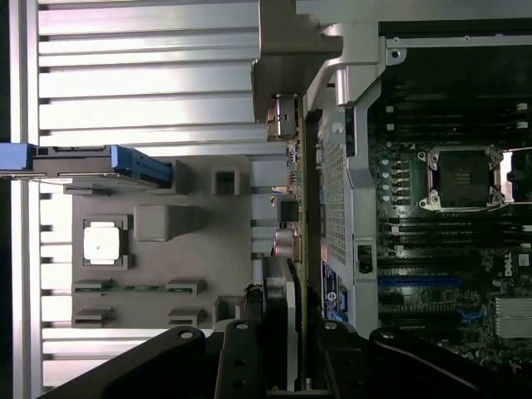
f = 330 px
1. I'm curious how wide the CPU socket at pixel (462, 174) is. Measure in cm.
8.2 cm
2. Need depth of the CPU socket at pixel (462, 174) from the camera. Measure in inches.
14.6 in
